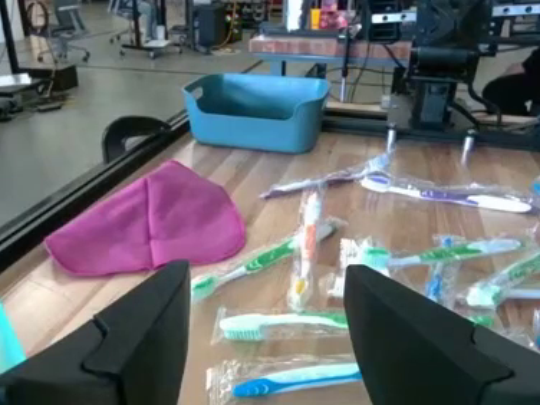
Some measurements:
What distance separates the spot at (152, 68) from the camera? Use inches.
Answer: 205.1 inches
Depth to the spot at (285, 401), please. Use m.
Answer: 0.282 metres
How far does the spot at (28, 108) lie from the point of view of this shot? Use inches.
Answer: 156.0 inches
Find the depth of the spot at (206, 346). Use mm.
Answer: 319 millimetres
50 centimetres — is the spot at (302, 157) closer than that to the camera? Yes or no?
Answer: no
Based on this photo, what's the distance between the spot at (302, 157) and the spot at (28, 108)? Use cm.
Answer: 404.6 centimetres
